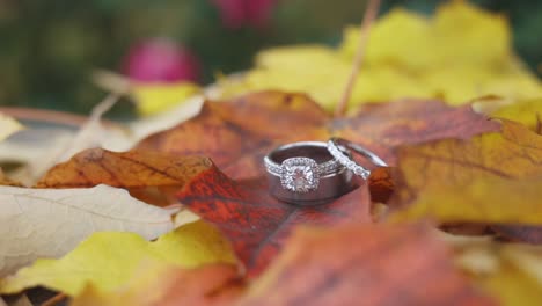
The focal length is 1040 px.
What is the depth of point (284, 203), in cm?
25.3
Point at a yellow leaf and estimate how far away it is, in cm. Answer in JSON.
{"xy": [161, 95], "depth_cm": 42.3}
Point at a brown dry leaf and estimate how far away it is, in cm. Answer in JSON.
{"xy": [129, 172], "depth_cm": 26.1}
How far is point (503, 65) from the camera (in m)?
0.416
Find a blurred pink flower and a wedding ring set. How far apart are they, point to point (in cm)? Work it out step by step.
Blurred pink flower: at (160, 62), depth ≈ 65.0 cm
Wedding ring set: at (315, 170), depth ≈ 26.6 cm
Offset across the image ≈ 10.2 cm
Depth offset = 65.0 − 26.6 = 38.4 cm
Straight-line distance = √(offset across the image² + depth offset²) = √(10.2² + 38.4²) = 39.7 cm
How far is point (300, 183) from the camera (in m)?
0.255
